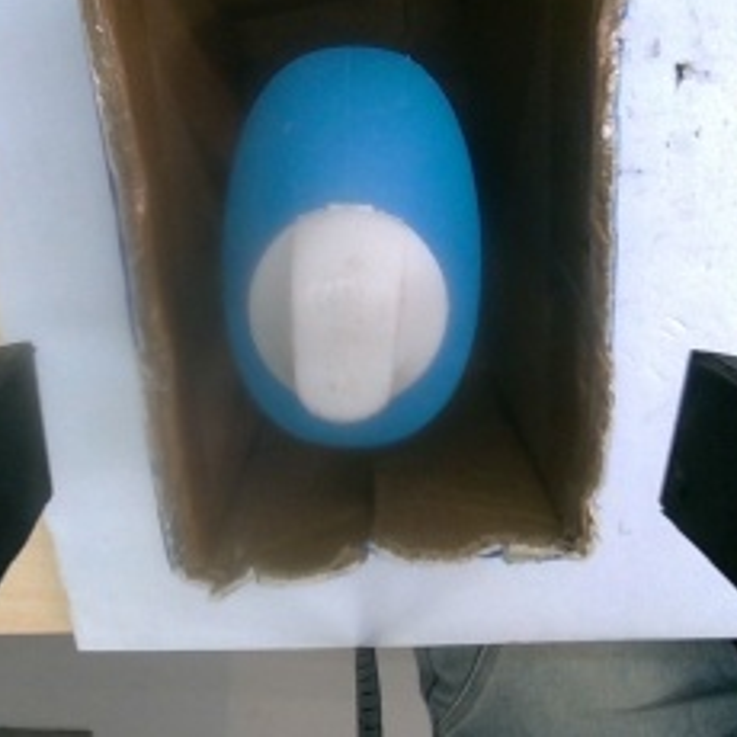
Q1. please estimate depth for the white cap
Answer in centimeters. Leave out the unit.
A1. 10.5

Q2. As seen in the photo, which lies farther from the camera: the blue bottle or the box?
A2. box

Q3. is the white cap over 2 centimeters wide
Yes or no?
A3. Yes

